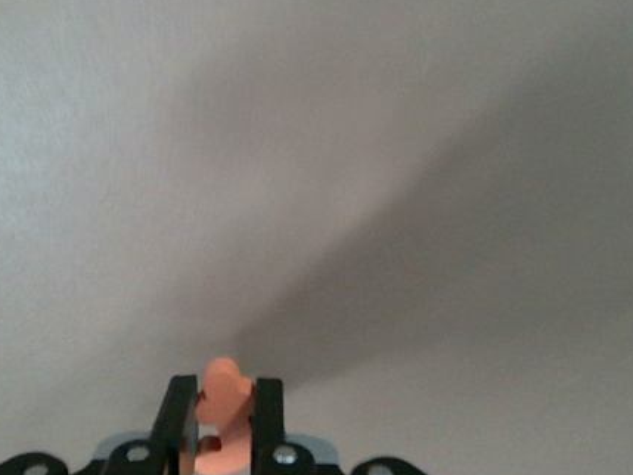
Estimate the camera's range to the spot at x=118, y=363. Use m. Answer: about 0.184 meters
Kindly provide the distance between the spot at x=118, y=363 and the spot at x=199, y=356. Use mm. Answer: about 27 millimeters
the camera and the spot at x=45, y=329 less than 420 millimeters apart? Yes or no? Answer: yes
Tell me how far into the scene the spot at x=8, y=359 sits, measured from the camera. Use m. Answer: about 0.179 meters
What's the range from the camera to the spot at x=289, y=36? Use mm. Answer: about 162 millimeters
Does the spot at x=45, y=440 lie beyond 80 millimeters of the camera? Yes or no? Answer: yes
